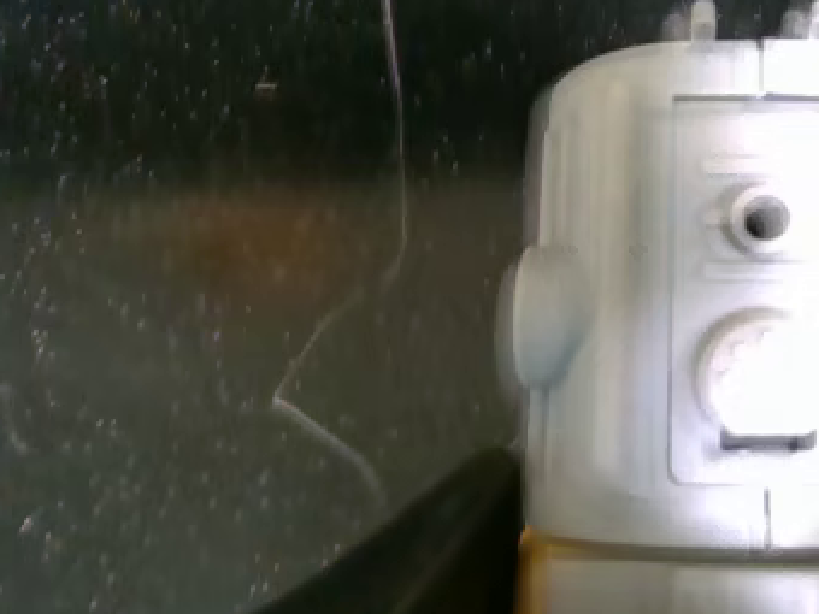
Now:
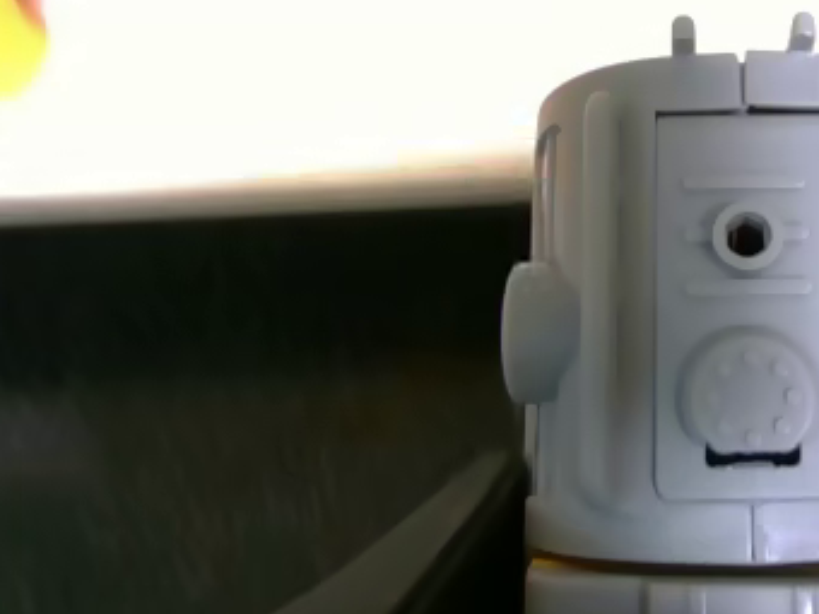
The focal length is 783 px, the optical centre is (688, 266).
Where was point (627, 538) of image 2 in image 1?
moved
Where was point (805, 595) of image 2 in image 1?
moved
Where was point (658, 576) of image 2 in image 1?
moved
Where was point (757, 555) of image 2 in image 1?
moved
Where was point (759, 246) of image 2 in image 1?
moved
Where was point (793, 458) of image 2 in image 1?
moved
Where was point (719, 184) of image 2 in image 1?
moved
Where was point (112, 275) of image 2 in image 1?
out of view
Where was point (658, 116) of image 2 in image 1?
moved
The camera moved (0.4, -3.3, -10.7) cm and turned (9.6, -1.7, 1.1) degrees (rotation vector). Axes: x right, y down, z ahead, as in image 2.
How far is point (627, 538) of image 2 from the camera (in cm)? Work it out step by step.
Match in image 1: it moved, so can't triangulate
Estimated depth: about 7.3 cm
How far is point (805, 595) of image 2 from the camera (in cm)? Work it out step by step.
Match in image 1: it moved, so can't triangulate
Estimated depth: about 7.2 cm
